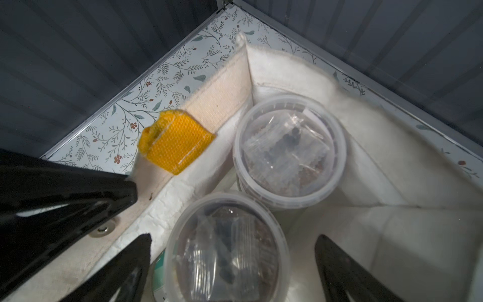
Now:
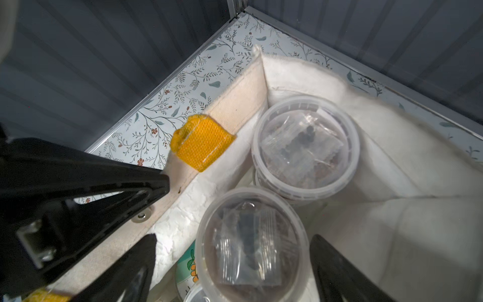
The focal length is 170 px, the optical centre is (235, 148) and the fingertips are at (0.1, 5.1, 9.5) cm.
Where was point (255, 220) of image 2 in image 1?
[232, 229]
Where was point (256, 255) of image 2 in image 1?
[232, 268]
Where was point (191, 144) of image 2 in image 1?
[164, 144]
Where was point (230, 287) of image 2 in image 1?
out of view
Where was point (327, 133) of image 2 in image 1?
[313, 136]
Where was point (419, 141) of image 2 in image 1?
[409, 150]
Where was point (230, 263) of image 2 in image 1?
[204, 277]
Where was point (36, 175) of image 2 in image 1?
out of view
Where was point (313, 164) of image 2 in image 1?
[298, 169]
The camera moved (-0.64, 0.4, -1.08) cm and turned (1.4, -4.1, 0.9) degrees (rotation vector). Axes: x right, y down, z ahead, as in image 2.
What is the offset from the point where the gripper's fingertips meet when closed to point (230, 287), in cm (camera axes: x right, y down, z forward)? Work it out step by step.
Match in image 1: out of view, so can't triangulate
Depth ≈ 9.6 cm
Right of the camera ≈ -0.3 cm
Down from the camera ≈ 7.3 cm
From the fingertips = (right, down, depth) - fingertips = (-0.3, 7.3, 9.6) - (0.1, 5.1, 9.5) = (-0.4, 2.2, 0.1) cm
Between the fingers? no
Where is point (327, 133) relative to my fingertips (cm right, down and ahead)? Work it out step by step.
Match in image 1: (313, 136)
Lens distortion: small
With the camera's turn undone = (313, 136) rotated by (-1.4, 4.1, -0.9) degrees = (328, 138)
Disparity in y = 138 - 133 = 5 px, too small to triangulate
Depth ≈ 10.7 cm
Right of the camera = (x - centre x) × depth / focal length = (327 - 235) × 10.7 / 170 = 5.8 cm
Down from the camera = (y - centre y) × depth / focal length = (133 - 148) × 10.7 / 170 = -0.9 cm
From the fingertips = (right, down, depth) - fingertips = (5.8, -0.9, 10.7) - (0.1, 5.1, 9.5) = (5.7, -6.0, 1.2) cm
Between the fingers? no
